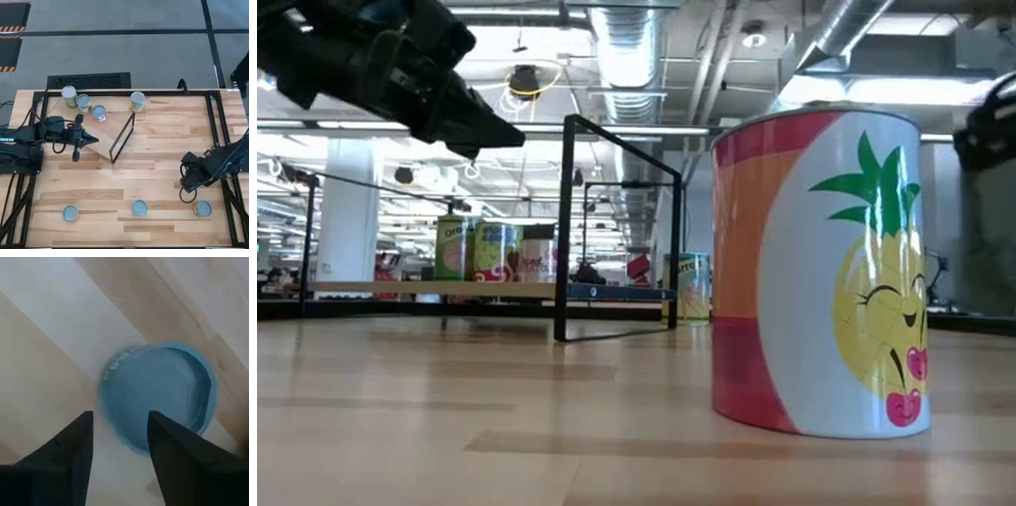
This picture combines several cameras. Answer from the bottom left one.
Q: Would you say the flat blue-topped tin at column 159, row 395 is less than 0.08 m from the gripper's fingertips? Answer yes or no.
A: yes
